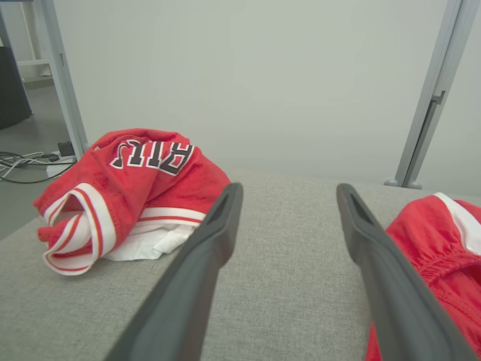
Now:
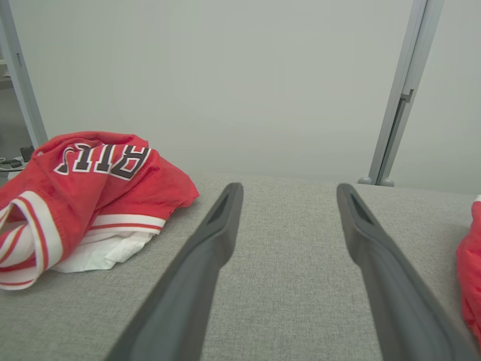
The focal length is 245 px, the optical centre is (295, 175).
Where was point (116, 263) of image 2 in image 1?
[162, 253]
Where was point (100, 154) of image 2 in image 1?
[151, 150]
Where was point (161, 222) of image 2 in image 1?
[202, 216]
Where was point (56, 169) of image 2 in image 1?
[112, 164]
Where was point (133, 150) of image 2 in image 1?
[179, 147]
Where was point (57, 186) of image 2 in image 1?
[113, 179]
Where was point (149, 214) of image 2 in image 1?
[192, 208]
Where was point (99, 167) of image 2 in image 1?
[150, 163]
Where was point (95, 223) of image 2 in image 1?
[143, 215]
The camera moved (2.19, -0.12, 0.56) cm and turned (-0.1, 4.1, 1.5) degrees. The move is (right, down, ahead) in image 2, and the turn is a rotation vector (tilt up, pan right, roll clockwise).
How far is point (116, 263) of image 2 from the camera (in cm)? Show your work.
In image 1: (162, 253)
Lens distortion: too large to triangulate
Depth by eye ~ 22.8 cm
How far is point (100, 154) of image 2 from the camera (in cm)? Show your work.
In image 1: (151, 150)
Lens distortion: too large to triangulate
Depth by eye ~ 22.1 cm
